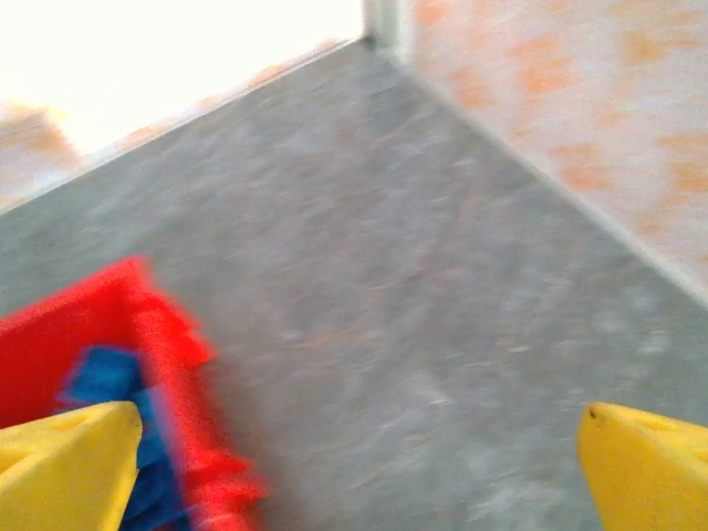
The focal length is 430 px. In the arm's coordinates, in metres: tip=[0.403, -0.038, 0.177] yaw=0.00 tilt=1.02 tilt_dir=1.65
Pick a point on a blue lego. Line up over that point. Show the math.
Blue lego: pixel (106, 376)
Where the gripper would land: (399, 488)
Gap right in the image ≈ -0.155 m
Gap up in the image ≈ 0.053 m
Image right, in the arm's axes = (cos(yaw), sin(yaw)) = (cos(0.00), sin(0.00)) = (1.000, 0.000)
Image up, in the arm's axes = (-sin(yaw), cos(yaw)) = (0.000, 1.000)
Move = gap right × image right + gap up × image up = -0.155 × (1.000, 0.000) + 0.053 × (0.000, 1.000) = (-0.155, 0.053) m
New position = tip + move = (0.403, -0.038) + (-0.155, 0.053) = (0.248, 0.015) m
Length of the move = √((-0.155)² + 0.053²) = 0.164 m
Lined up already (within 0.02 m)? 0.164 ≥ 0.02, so no
